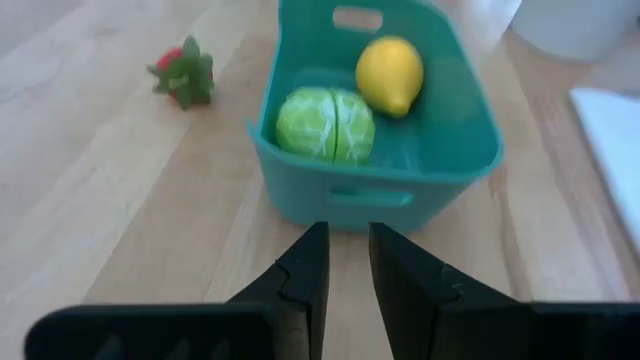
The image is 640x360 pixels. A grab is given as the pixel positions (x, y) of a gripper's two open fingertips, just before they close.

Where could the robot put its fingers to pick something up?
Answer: [[116, 85], [250, 84]]

